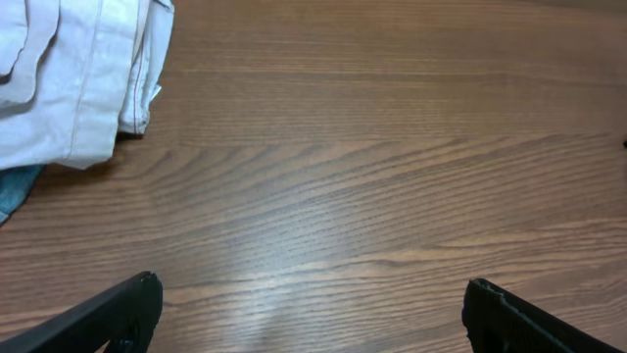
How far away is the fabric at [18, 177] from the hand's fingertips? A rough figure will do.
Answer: 27 centimeters
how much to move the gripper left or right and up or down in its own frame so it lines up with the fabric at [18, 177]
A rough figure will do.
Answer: 22 centimeters to the left, 3 centimeters down
